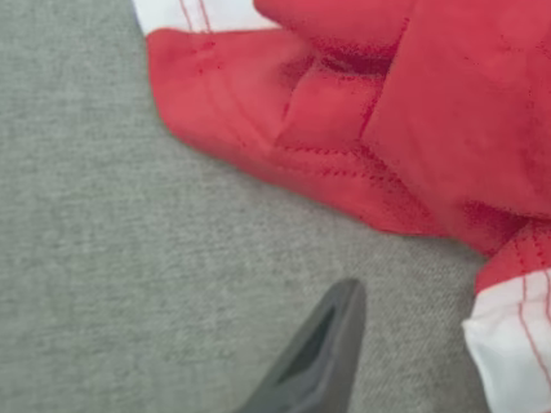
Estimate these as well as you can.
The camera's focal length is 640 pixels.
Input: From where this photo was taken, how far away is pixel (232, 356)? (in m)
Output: 0.123
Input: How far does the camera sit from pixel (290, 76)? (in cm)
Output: 16.2
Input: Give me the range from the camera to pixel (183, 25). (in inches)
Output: 7.0
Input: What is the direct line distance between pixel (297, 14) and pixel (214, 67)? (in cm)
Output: 3.2
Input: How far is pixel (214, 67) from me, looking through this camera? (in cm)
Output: 16.9
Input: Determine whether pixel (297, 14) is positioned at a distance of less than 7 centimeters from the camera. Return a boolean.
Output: False
